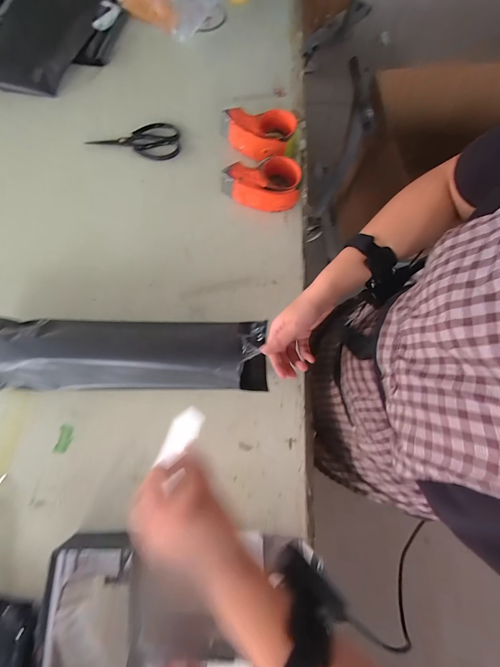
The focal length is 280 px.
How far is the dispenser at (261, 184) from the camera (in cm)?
59.1
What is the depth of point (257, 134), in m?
0.598
